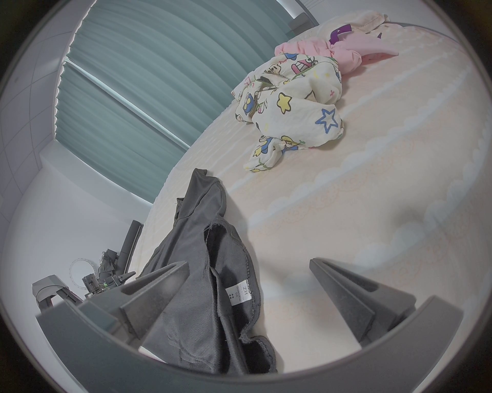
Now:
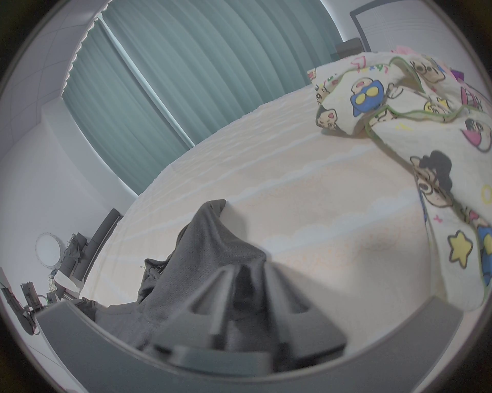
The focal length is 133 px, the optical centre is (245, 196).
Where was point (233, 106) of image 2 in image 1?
[213, 105]
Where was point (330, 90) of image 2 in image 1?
[240, 101]
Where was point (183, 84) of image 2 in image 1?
[165, 98]
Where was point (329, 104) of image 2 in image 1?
[238, 111]
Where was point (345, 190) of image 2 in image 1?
[240, 149]
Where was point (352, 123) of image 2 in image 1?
[247, 118]
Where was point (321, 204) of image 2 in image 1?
[232, 157]
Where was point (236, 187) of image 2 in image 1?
[211, 163]
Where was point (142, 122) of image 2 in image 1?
[139, 139]
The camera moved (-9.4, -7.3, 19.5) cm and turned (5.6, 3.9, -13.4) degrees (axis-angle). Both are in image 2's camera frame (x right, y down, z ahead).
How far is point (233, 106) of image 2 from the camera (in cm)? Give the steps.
In image 1: (213, 105)
Lens distortion: too large to triangulate
Estimated depth ≈ 108.1 cm
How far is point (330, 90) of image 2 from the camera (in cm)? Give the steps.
In image 1: (240, 101)
Lens distortion: too large to triangulate
Estimated depth ≈ 13.1 cm
